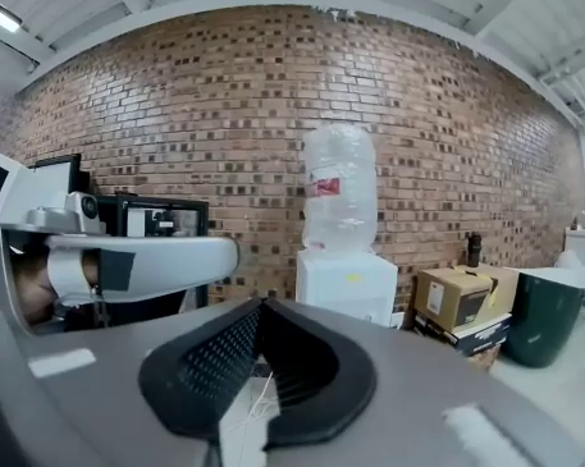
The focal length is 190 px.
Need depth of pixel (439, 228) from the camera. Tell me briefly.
It's 104.8 centimeters away.

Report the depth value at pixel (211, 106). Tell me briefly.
85.8 centimeters, roughly.

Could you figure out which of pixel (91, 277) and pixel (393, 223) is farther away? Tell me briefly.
Farther: pixel (393, 223)

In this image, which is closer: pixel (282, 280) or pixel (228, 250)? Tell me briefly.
That's pixel (228, 250).

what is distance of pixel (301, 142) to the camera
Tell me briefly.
I'd estimate 92.4 centimeters.

